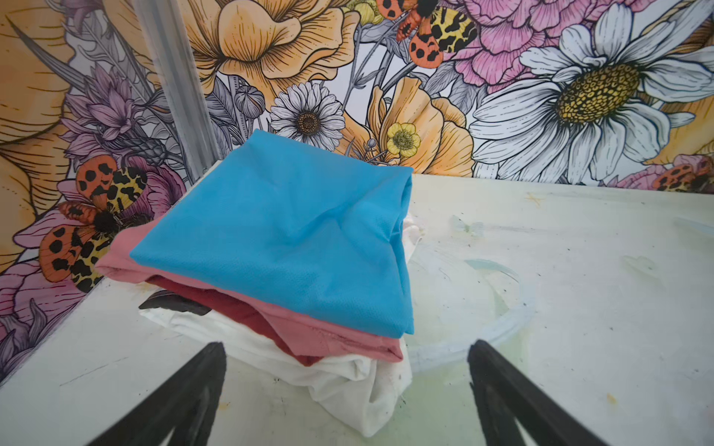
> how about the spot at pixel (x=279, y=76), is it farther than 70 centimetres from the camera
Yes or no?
No
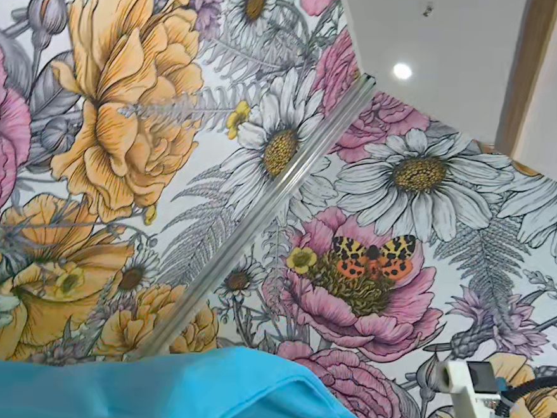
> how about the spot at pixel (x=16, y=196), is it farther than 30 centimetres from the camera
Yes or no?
Yes
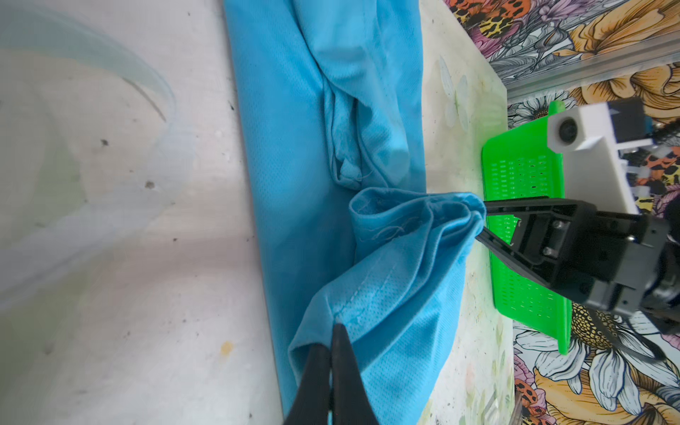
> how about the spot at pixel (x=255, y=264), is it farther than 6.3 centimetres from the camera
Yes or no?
Yes
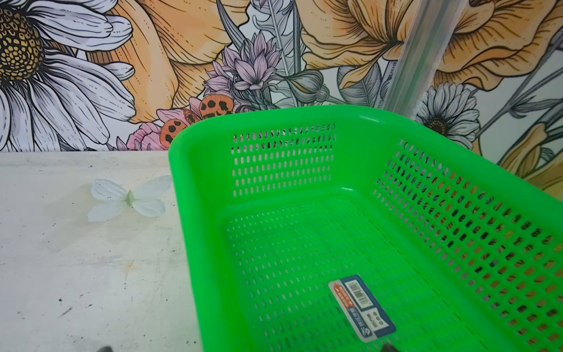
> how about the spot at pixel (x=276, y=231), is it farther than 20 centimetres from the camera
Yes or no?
Yes
